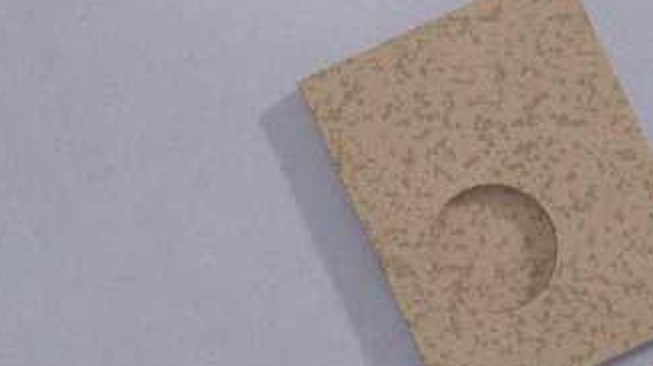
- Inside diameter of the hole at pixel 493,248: 1.3in
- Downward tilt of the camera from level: 85 deg
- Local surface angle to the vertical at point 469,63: 90 deg
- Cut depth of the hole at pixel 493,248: 0.2in
